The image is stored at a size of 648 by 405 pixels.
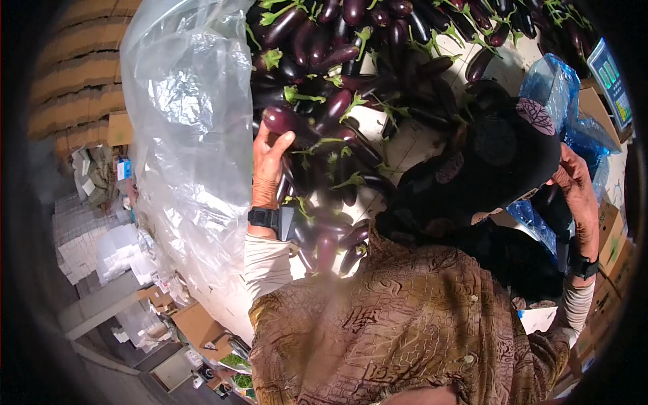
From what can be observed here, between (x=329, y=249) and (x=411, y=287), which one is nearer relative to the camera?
(x=411, y=287)

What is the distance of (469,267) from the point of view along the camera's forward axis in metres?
0.23

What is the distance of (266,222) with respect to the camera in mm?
375

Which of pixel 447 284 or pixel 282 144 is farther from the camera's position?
pixel 282 144

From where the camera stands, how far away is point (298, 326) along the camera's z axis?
212 millimetres

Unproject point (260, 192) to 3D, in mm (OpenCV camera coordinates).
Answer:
(-124, 3, 383)

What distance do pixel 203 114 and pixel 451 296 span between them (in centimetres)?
50.9

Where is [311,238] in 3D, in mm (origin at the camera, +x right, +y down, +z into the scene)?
(-53, 181, 781)

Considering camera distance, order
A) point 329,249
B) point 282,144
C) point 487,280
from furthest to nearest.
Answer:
point 329,249
point 282,144
point 487,280

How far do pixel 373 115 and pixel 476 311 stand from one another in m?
0.61

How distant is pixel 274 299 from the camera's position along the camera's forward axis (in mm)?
291

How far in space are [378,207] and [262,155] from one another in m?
0.46

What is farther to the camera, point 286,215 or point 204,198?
point 204,198

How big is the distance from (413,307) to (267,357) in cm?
18.0

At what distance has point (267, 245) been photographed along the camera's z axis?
369 mm

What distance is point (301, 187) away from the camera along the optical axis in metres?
0.72

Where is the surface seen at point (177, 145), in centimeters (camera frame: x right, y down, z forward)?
(-36.7, -11.2, 41.0)

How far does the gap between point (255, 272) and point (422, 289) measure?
285 mm

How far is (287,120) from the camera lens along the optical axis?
352 millimetres

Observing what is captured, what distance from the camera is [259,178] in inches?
14.96

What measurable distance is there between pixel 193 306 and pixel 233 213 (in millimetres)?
2240

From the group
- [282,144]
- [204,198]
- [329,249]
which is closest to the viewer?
[282,144]

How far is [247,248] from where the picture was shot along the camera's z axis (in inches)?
14.67
